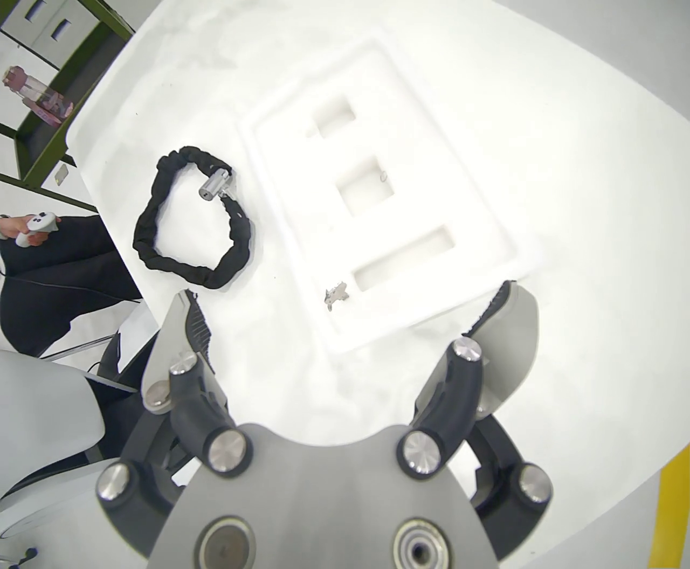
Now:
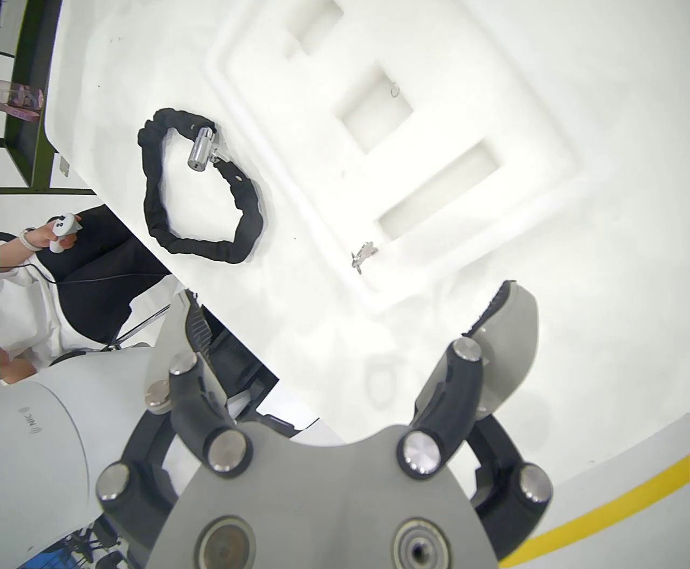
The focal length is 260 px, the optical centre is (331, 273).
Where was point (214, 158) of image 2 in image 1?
[222, 194]
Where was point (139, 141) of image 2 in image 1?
[158, 165]
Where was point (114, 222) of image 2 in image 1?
[92, 235]
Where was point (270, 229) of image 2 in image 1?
[253, 265]
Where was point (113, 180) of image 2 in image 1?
[115, 193]
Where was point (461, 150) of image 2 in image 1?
[426, 228]
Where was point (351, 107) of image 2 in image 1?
[348, 181]
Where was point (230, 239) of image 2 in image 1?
[212, 266]
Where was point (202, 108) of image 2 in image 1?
[224, 155]
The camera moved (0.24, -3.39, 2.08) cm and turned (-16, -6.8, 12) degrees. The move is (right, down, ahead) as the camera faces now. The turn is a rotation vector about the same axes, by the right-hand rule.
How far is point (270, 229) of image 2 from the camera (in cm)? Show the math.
Match in image 1: (253, 265)
Lens distortion: small
With the camera's turn undone = (253, 265) rotated by (16, 6.8, -12) degrees = (276, 205)
Parallax in y = 205 − 229 = -24 px
Pixels from centre = 205 − 273 = -68 px
Depth = (focal length × move down − pixels from centre × move ahead) ÷ parallax = (260 × (-3.39) − (-68) × 2.08) ÷ (-24) = (-881.4 − (-141.44)) ÷ (-24) = -739.96 ÷ (-24) = 30.8 cm
